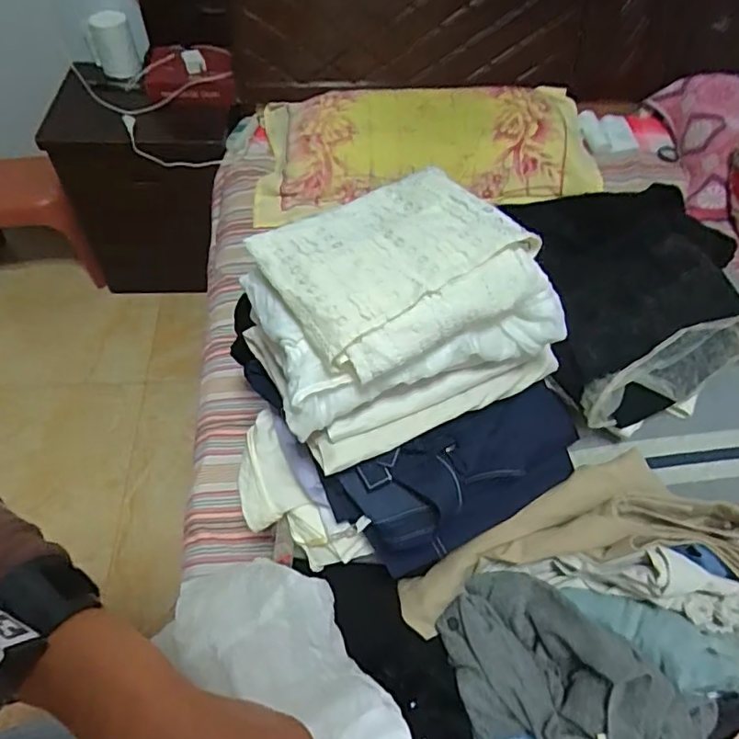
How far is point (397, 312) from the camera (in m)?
0.46
